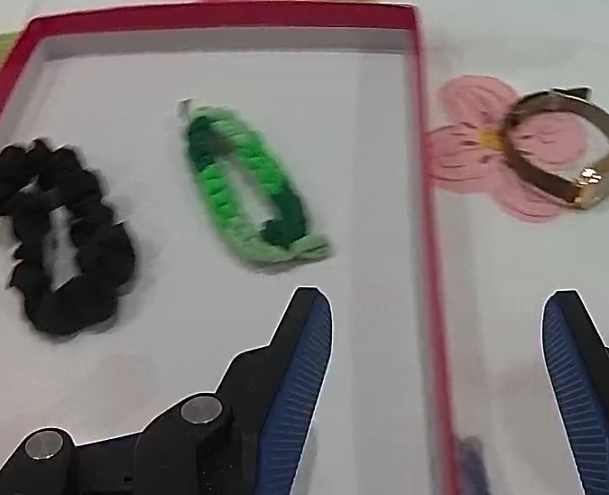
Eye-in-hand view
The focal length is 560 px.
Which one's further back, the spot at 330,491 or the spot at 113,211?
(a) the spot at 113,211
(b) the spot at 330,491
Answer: a
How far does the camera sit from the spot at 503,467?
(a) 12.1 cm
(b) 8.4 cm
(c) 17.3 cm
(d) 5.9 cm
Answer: c
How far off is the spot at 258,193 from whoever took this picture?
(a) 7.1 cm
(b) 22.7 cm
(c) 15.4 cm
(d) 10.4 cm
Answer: b
